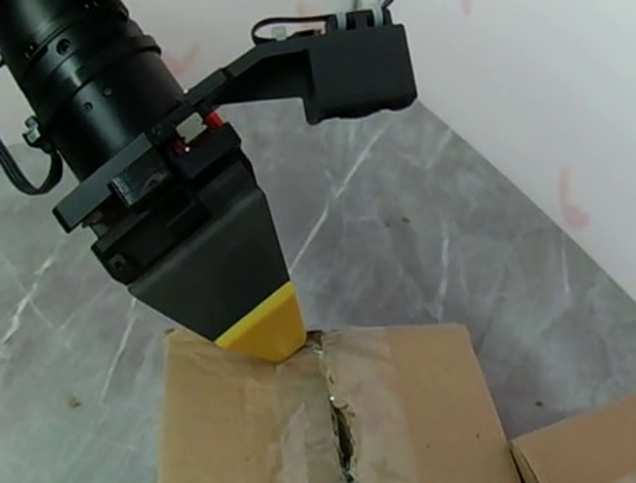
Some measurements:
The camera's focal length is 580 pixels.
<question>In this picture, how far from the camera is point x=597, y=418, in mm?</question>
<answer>207 millimeters.</answer>
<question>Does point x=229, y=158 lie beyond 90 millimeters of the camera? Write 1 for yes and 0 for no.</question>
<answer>1</answer>
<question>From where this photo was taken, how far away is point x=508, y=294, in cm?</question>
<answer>48.8 centimeters.</answer>
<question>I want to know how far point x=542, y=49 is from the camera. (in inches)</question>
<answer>20.8 inches.</answer>
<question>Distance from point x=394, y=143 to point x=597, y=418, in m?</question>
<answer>0.484 meters.</answer>
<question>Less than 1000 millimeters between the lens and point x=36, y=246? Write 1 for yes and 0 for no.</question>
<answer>1</answer>
